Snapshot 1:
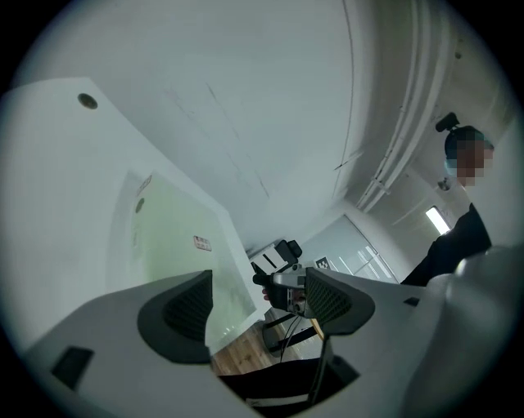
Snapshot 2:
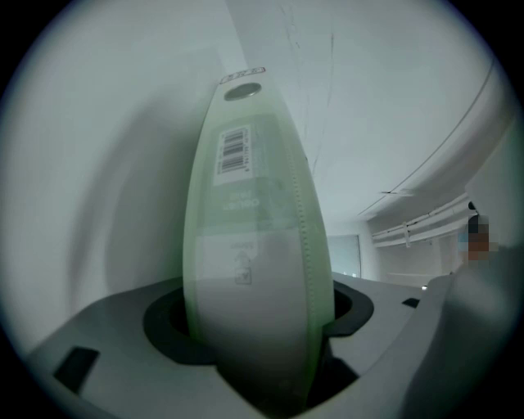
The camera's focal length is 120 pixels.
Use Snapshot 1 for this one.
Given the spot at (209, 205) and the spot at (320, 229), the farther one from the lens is the spot at (320, 229).
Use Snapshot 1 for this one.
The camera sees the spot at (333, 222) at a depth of 230.4 centimetres.
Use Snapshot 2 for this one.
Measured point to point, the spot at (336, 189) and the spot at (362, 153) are 51.9 centimetres apart.
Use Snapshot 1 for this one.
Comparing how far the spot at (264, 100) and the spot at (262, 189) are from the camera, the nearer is the spot at (264, 100).
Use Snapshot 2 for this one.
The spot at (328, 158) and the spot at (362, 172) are 40.7 centimetres apart.
